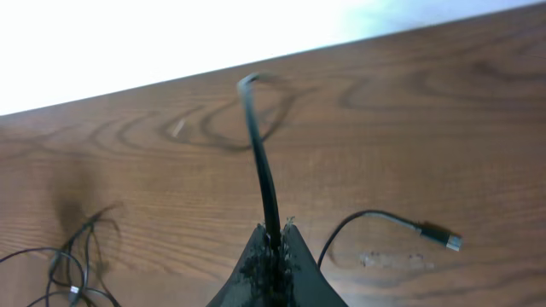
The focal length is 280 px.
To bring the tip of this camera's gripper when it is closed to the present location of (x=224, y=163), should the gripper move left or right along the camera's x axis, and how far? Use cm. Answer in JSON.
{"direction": "left", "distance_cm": 7.4}

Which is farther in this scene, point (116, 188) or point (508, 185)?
point (116, 188)

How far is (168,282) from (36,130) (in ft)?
1.815

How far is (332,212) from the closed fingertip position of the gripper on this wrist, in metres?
0.290

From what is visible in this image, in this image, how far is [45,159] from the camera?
64.5cm

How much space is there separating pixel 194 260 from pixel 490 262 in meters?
0.385

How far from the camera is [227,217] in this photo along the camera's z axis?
42.7 centimetres

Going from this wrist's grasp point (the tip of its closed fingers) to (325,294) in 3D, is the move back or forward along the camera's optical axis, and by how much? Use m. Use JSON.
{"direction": "back", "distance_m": 0.039}

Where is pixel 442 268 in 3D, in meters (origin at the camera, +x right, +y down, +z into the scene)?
(0.193, 0.131, 0.309)

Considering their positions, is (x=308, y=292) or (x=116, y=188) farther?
(x=116, y=188)

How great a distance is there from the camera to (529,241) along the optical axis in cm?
28.6

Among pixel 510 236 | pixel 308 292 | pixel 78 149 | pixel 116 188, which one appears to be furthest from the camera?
pixel 78 149

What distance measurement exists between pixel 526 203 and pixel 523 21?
21.8cm

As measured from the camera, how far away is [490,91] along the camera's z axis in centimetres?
32.9

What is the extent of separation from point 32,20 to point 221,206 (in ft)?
1.248

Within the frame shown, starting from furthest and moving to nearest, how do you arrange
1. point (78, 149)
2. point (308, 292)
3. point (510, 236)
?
point (78, 149) > point (510, 236) > point (308, 292)

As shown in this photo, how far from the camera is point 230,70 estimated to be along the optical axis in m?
0.489

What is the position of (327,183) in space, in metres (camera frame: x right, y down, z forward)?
(0.078, 0.043, 0.380)

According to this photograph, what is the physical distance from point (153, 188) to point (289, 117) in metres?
0.276

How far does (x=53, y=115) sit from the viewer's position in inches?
26.44

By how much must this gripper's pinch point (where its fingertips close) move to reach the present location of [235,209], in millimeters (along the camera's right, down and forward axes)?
(-54, 53, 330)

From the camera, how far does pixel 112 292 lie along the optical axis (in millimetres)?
481

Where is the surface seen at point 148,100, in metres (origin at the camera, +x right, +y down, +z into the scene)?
(-0.244, -0.104, 0.553)

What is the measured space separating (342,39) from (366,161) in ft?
0.608

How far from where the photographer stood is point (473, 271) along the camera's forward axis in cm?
29.8

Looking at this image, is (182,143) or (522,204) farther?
(182,143)

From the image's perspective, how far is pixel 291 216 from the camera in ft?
1.277
